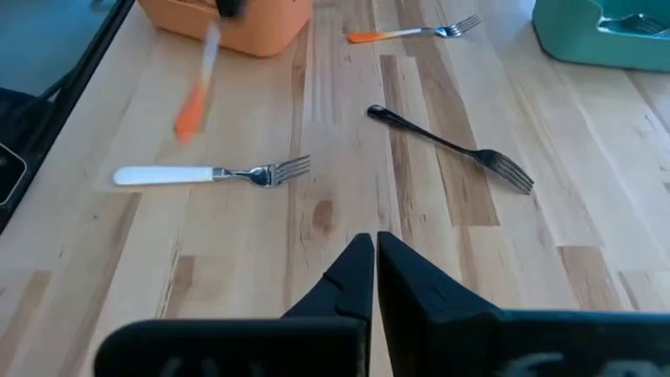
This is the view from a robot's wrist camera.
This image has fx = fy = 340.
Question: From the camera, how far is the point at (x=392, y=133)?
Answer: About 34.5 centimeters

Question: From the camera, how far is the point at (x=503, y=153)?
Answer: About 34.0 centimeters

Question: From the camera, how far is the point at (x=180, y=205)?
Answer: About 28.6 centimeters

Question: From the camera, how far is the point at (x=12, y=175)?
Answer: About 27.0 centimeters

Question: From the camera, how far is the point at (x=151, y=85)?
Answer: About 36.1 centimeters

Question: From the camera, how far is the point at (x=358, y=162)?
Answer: About 32.2 centimeters

